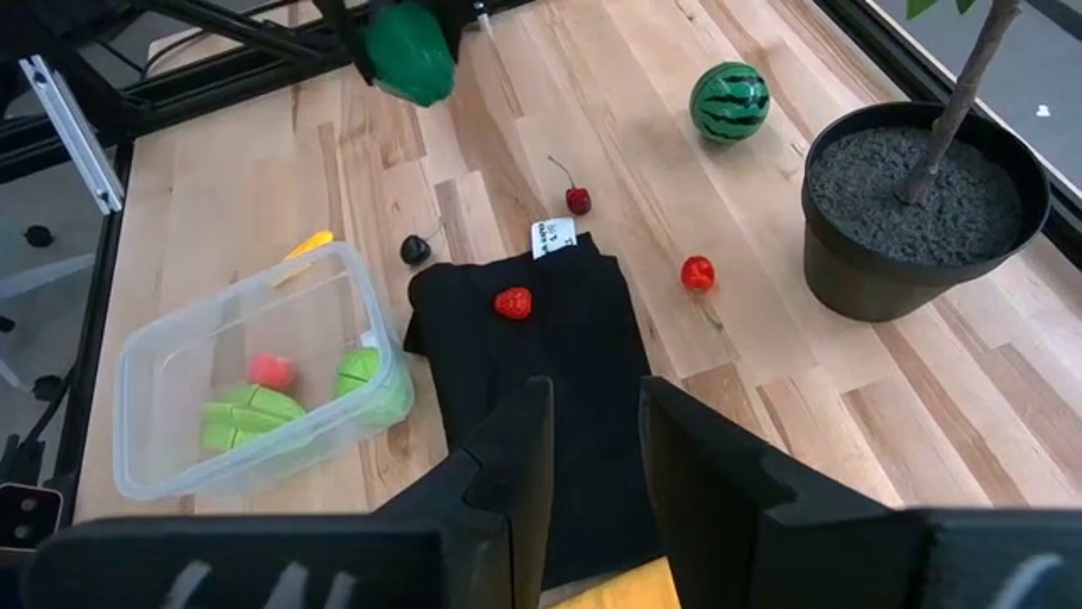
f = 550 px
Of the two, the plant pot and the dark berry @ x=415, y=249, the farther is the dark berry.
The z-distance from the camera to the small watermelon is seventeen inches.
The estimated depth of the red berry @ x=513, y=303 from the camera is sixteen inches.
